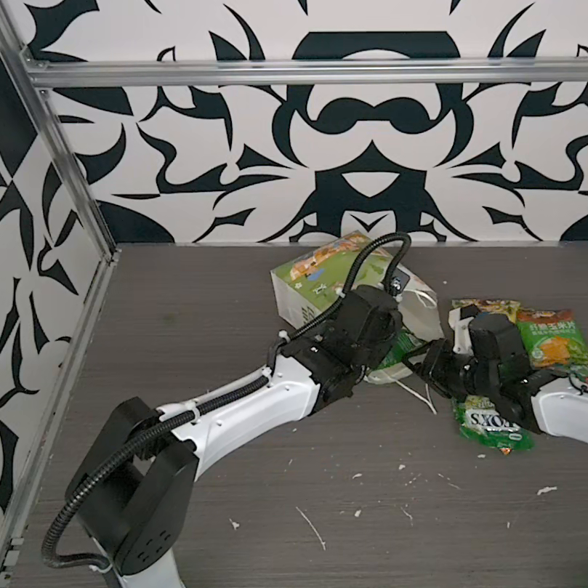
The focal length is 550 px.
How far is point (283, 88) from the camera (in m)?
0.994
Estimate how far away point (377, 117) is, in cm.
103.1
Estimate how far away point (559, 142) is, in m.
1.087
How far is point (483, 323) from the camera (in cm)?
74.5
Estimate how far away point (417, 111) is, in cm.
103.3
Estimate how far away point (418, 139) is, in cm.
108.6
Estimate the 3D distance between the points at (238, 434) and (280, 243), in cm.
77.6
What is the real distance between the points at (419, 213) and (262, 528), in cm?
71.9
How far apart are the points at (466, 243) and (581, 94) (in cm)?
39.8
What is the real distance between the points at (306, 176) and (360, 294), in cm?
55.0
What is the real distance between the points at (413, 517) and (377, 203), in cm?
63.6
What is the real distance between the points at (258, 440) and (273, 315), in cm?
52.3
